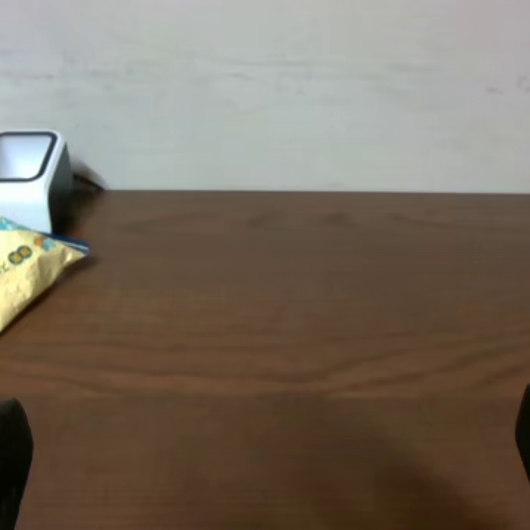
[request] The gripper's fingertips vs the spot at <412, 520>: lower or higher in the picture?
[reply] higher
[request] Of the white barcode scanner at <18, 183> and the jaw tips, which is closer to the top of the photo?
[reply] the white barcode scanner at <18, 183>
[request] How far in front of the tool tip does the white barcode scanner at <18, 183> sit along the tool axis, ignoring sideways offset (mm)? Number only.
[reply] 367
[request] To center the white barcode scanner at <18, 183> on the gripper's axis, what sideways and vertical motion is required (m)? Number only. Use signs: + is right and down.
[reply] -0.235, 0.047
